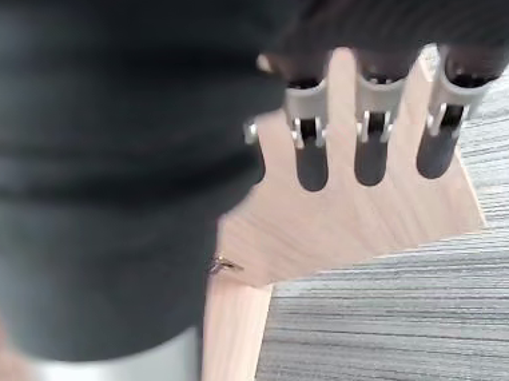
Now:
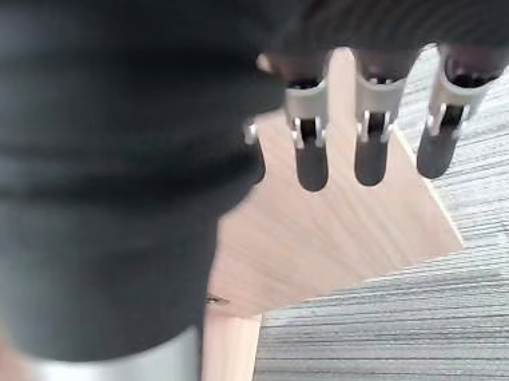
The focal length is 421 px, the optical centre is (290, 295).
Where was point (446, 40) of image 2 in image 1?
on the gripper
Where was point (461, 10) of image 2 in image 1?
on the gripper
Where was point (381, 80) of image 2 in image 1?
on the gripper
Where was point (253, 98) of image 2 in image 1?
on the gripper
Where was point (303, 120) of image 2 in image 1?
on the gripper
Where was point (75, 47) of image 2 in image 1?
on the gripper
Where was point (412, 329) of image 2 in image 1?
[426, 307]
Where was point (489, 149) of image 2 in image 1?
out of view
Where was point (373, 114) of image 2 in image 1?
on the gripper
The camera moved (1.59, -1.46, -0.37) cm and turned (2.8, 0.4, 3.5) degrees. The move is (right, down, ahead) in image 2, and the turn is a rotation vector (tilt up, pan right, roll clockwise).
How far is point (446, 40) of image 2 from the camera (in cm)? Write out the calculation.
Match in image 1: it moves with the camera, so can't triangulate
Estimated depth: about 8.5 cm
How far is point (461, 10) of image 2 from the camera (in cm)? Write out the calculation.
Match in image 1: it moves with the camera, so can't triangulate
Estimated depth: about 7.5 cm
